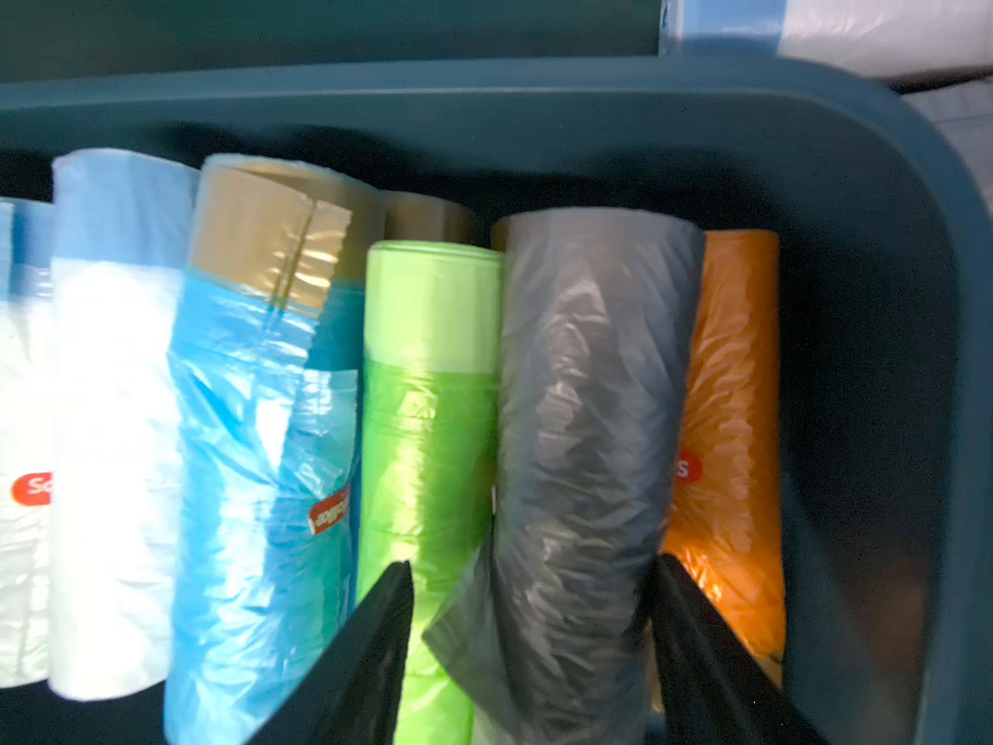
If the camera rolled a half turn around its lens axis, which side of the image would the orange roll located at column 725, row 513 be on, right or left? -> left
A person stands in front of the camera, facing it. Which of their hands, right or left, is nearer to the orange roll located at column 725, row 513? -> left
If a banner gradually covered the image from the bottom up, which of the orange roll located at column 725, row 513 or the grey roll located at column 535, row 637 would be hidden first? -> the grey roll
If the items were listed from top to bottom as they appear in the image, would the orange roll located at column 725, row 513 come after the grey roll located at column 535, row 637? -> no
